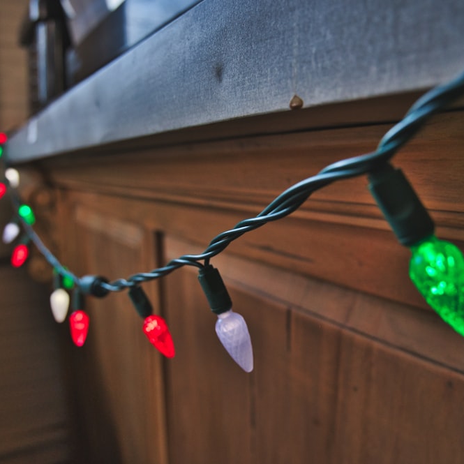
Operator: the light bulb socket located at <400, 205>, width
A rough figure will do.
Robot: 11 millimeters
Operator: Actual length of the light bulb socket located at <400, 205>, please.
[1] 6 millimeters
[2] 24 millimeters
[3] 12 millimeters
[4] 48 millimeters
Robot: 2
Operator: Which is further into the scene, the large green bulb located at <448, 286> or the frosted white bulb located at <235, 338>?
[1] the frosted white bulb
[2] the large green bulb
Robot: 1
Operator: how far the large green bulb located at <448, 286> from the light bulb socket located at <400, 205>
[1] 61 millimeters
[2] 8 millimeters
[3] 31 millimeters
[4] 15 millimeters
Robot: 3
Operator: What's the overall length of the frosted white bulb located at <235, 338>?
[1] 13 millimeters
[2] 27 millimeters
[3] 59 millimeters
[4] 6 millimeters
Robot: 2
Operator: Let me know the depth of the light bulb socket located at <400, 205>.
[1] 148 millimeters
[2] 91 millimeters
Robot: 1
